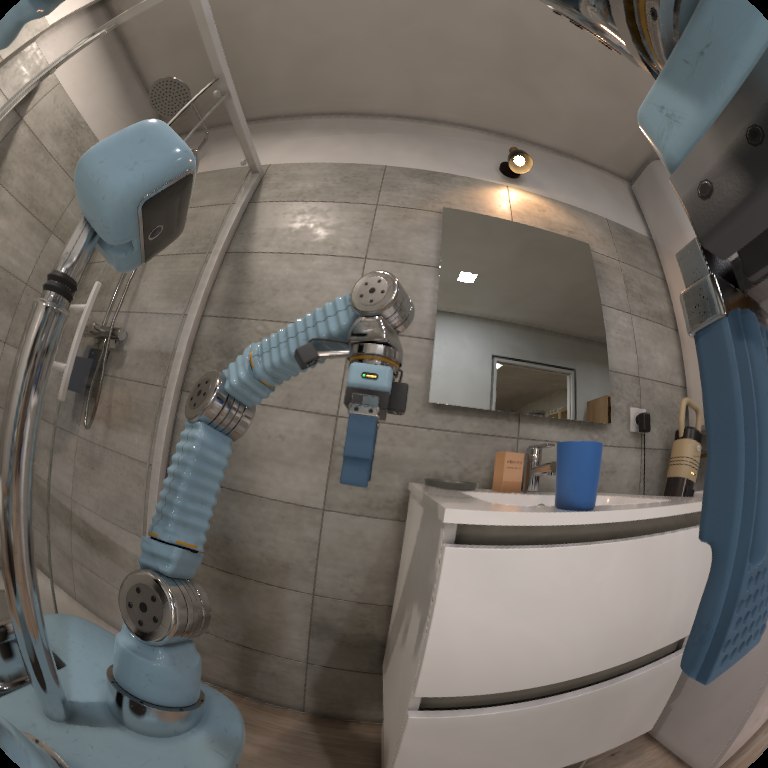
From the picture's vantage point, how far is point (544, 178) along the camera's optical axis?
1103 mm

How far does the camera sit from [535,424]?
0.835 metres

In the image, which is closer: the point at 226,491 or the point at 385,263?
the point at 226,491

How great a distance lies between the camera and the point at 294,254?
95.8 centimetres

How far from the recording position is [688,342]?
856 mm

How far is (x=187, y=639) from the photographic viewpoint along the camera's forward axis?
299mm

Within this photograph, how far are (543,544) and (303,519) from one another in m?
0.606

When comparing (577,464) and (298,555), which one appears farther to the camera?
(298,555)

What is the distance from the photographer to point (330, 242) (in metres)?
0.969

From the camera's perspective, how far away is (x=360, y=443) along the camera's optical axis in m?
0.319

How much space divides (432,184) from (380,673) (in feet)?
5.439

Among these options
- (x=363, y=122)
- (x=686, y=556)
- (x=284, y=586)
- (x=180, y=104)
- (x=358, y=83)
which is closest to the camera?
(x=686, y=556)

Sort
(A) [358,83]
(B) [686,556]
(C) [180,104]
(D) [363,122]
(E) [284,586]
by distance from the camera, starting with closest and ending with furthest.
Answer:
1. (B) [686,556]
2. (E) [284,586]
3. (C) [180,104]
4. (A) [358,83]
5. (D) [363,122]

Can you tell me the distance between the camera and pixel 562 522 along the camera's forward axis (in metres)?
0.336

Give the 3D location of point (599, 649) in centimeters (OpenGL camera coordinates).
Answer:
(32.8, -40.4, -28.4)

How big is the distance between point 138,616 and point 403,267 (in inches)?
41.07

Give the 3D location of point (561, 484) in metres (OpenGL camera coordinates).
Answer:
(0.245, -0.139, -0.379)

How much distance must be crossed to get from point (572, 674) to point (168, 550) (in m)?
0.620

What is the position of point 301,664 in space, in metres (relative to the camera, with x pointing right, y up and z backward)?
(-0.240, -0.817, -0.653)

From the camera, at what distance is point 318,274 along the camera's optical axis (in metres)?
0.938

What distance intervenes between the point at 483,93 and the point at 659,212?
0.993 m

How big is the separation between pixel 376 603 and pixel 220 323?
0.937m
